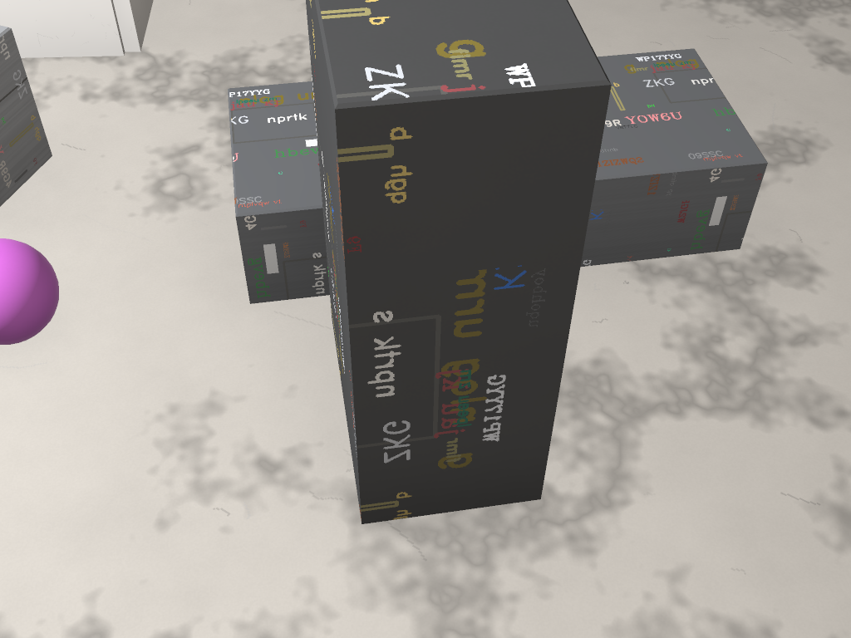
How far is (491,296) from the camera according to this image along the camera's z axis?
0.27 metres

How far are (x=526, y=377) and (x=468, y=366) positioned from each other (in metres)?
0.02

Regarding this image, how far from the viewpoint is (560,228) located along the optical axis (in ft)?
0.82

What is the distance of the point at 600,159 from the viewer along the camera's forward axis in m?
0.39

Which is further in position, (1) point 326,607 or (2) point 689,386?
(2) point 689,386

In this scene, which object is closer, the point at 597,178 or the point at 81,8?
the point at 597,178

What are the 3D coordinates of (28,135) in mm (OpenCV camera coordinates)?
(-175, -81, 446)

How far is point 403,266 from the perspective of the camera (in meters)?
0.25

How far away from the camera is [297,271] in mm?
394

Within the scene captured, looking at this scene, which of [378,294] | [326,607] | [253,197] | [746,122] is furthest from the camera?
[746,122]

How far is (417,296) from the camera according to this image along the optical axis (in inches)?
10.23

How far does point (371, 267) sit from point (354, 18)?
5.9cm

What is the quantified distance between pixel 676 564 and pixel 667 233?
14.5 centimetres

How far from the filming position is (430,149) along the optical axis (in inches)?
8.90

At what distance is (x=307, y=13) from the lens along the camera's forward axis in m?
0.29

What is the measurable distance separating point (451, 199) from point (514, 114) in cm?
2.6

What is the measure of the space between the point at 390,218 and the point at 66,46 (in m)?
0.35

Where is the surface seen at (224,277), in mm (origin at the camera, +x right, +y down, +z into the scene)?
(-82, -17, 414)

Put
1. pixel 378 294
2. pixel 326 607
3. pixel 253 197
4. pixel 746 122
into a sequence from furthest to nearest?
pixel 746 122, pixel 253 197, pixel 326 607, pixel 378 294

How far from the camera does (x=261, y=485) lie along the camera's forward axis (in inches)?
13.57

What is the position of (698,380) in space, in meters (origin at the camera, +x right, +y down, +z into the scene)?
(0.102, 0.023, 0.379)

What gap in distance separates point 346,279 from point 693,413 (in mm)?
171

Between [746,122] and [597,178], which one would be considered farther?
[746,122]
